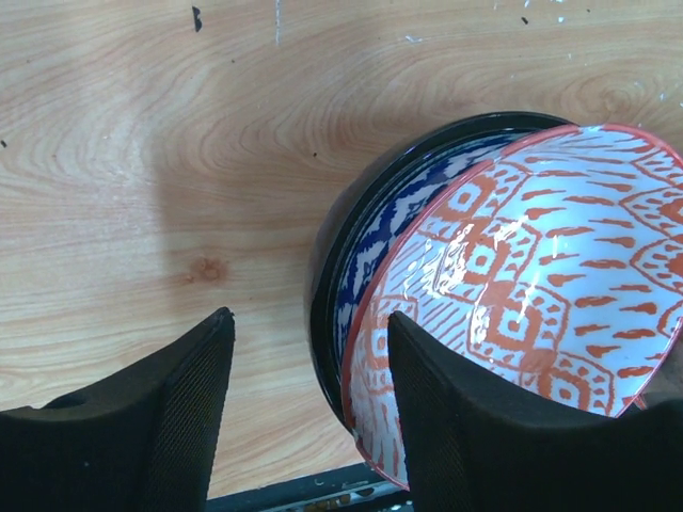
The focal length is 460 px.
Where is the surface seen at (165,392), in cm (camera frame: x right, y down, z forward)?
(-3.2, 2.5, 8.1)

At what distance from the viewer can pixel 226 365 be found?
13.7cm

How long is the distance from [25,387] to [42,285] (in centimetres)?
4.6

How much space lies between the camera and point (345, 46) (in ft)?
0.596

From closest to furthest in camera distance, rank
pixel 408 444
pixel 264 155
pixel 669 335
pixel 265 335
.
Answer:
pixel 408 444, pixel 669 335, pixel 264 155, pixel 265 335

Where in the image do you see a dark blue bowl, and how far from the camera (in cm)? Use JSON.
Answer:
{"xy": [374, 224], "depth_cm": 11.7}

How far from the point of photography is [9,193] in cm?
16.1

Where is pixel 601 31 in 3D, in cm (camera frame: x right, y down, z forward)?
(11.5, -9.9, 21.1)

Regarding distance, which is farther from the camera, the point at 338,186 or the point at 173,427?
the point at 338,186

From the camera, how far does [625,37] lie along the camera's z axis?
215 millimetres

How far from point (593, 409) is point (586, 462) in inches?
5.31

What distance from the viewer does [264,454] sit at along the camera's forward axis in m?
0.221

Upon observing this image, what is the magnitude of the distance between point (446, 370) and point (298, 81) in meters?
0.131

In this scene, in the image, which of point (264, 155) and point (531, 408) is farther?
point (264, 155)

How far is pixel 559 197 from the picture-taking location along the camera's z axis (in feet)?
0.513

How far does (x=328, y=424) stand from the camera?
8.90 inches

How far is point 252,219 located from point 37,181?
81 mm

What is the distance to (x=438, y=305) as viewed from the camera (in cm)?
17.4
